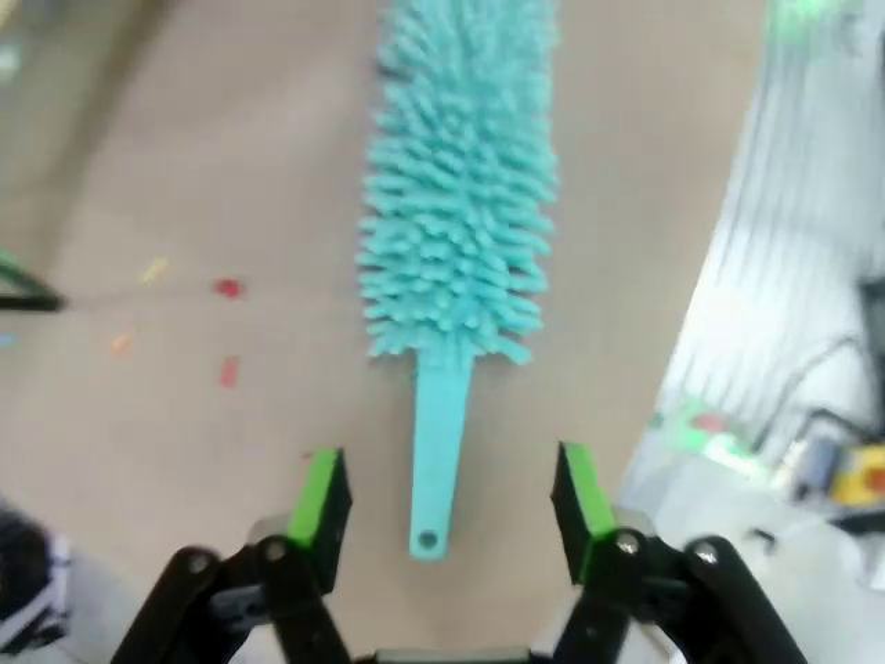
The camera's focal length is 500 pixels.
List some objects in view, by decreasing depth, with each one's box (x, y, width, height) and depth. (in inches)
- yellow plastic object: [831, 445, 54, 61], 19.0 in
- red paper scrap: [220, 357, 19, 30], 12.0 in
- red paper scrap: [213, 278, 32, 21], 11.9 in
- yellow paper scrap: [141, 259, 28, 25], 11.6 in
- teal microfiber duster: [358, 0, 199, 560], 11.2 in

